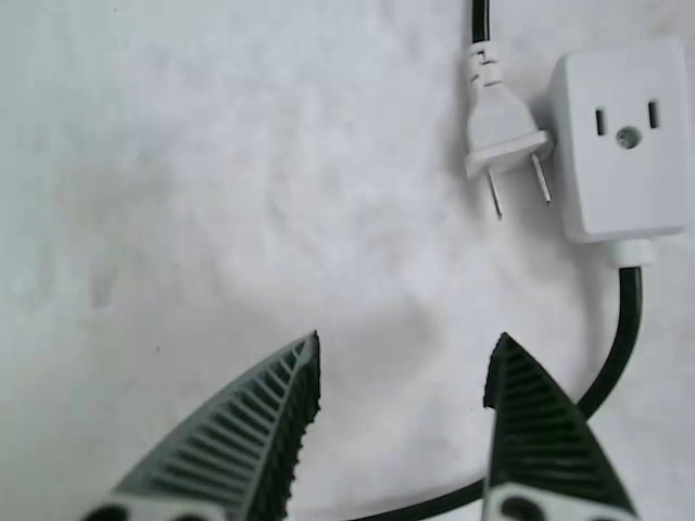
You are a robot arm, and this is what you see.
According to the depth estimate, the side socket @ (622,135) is 113 millimetres from the camera.
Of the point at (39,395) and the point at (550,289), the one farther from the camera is the point at (39,395).
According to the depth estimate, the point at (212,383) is 148 millimetres from the camera.
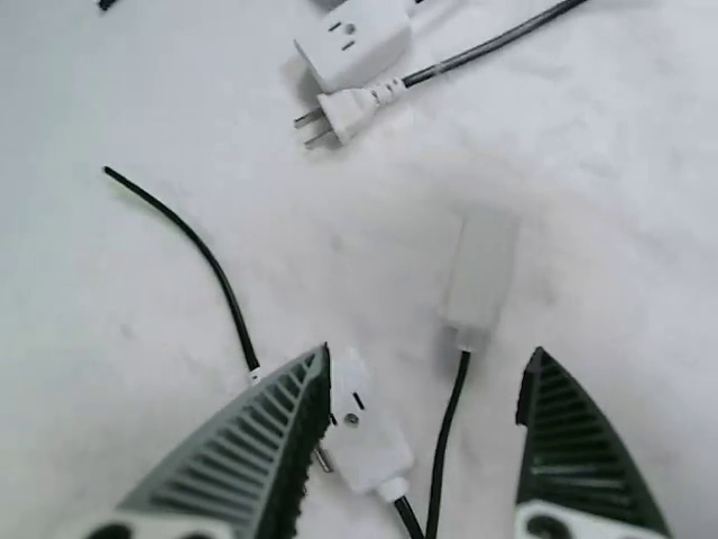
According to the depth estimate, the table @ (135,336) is 209 millimetres from the camera.
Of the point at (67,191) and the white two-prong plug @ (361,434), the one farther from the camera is the point at (67,191).
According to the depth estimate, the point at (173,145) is 217 millimetres from the camera.
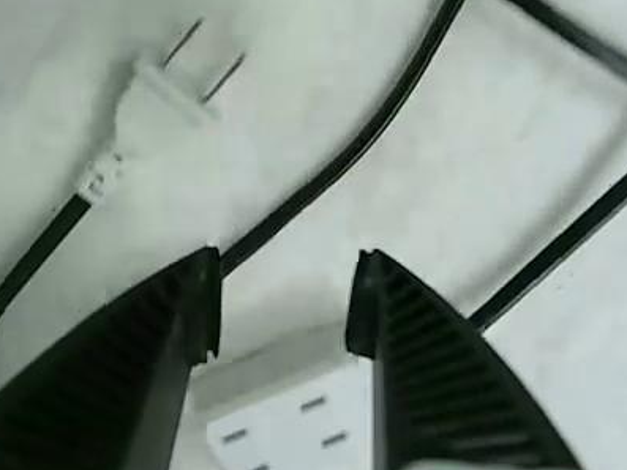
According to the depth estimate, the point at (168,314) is 113 millimetres from the camera.
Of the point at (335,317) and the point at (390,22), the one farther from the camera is the point at (335,317).
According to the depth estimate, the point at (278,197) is 184 millimetres from the camera.
